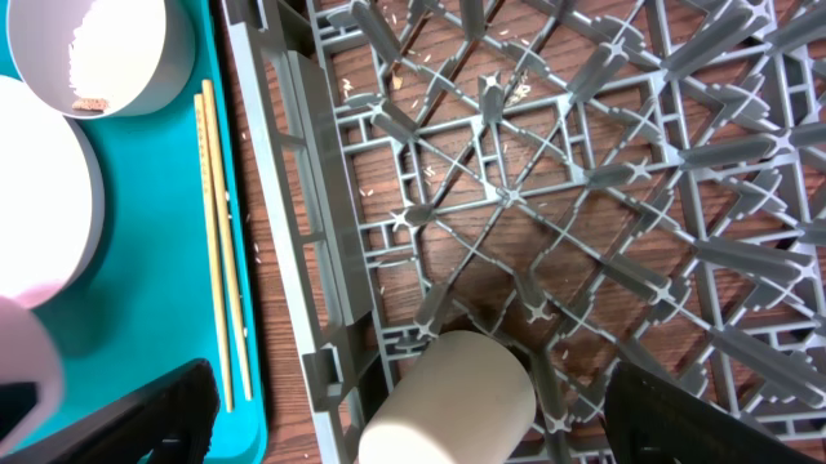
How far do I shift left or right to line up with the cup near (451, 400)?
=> 19 mm to the right
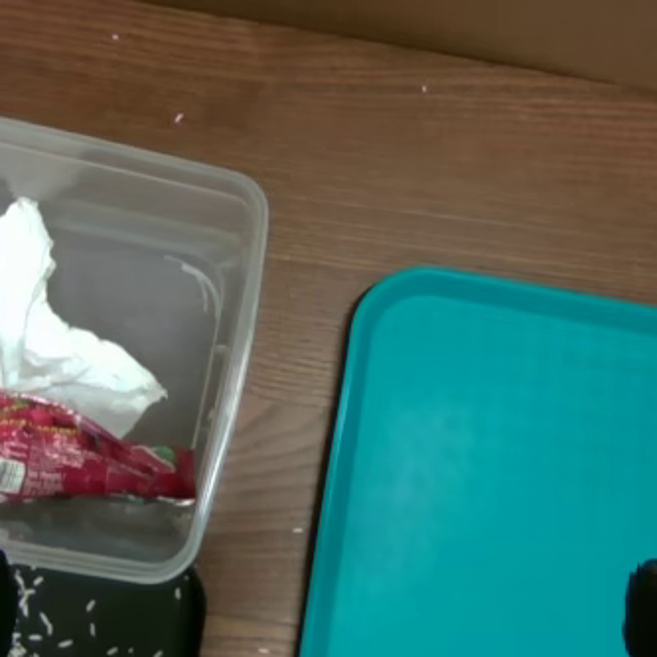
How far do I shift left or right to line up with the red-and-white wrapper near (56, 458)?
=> 138 mm to the left
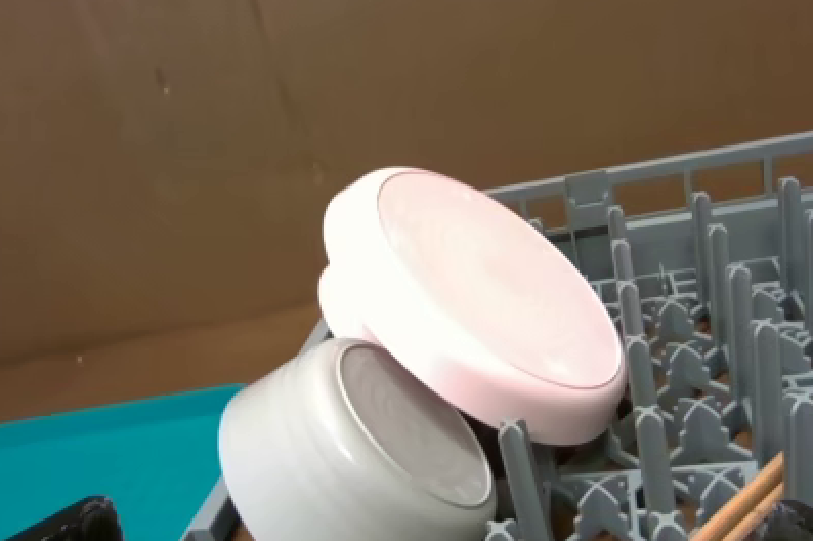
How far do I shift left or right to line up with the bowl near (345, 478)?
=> 33 mm to the left
